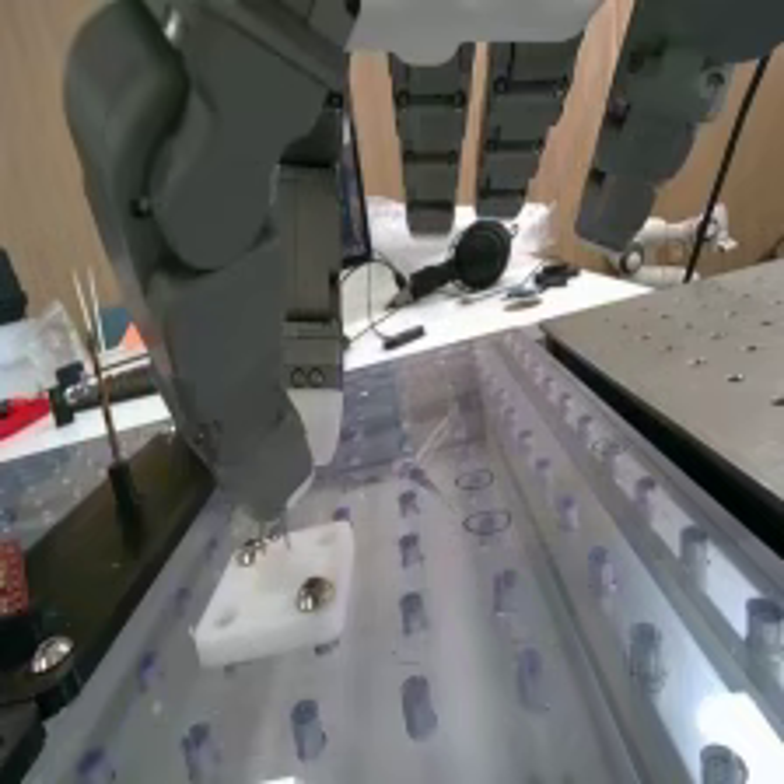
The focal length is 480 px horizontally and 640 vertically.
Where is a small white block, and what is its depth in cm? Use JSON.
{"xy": [250, 614], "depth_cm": 12.6}
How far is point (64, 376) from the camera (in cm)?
98.4
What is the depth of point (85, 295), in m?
2.68
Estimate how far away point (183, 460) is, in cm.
24.2
